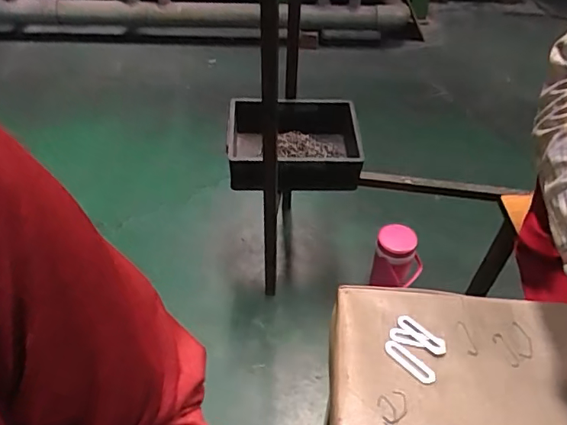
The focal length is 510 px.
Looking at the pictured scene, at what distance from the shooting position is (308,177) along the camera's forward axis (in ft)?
4.236

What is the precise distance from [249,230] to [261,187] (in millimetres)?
448

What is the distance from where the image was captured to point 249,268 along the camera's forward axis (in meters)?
1.584

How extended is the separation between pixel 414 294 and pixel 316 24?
96.39 inches

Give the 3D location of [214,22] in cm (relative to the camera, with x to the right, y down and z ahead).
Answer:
(-32.6, -90.3, 243.7)

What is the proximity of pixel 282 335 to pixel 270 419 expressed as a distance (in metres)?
0.218

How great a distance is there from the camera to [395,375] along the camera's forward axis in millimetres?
483

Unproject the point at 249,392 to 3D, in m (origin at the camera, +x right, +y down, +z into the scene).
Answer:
(-0.088, 0.476, 1.350)

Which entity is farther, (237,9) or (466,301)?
(237,9)

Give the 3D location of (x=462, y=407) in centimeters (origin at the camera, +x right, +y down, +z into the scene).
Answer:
(16.2, 17.7, 45.9)

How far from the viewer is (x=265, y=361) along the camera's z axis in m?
1.378

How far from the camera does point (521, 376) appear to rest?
0.486 m

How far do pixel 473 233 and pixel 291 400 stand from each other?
2.646ft

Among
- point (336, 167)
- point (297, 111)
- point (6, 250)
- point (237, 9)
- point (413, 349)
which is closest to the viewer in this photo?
point (6, 250)

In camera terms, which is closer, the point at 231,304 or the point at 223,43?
the point at 231,304

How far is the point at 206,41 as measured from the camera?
2479 millimetres

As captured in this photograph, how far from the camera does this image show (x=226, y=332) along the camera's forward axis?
1495 millimetres

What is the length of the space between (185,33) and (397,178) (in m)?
1.590

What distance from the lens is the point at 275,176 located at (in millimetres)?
1263

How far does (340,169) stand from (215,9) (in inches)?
58.20

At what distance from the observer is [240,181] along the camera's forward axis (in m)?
1.302

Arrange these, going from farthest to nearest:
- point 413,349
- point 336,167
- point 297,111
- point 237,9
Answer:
point 237,9 → point 297,111 → point 336,167 → point 413,349

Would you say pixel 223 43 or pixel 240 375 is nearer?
pixel 240 375
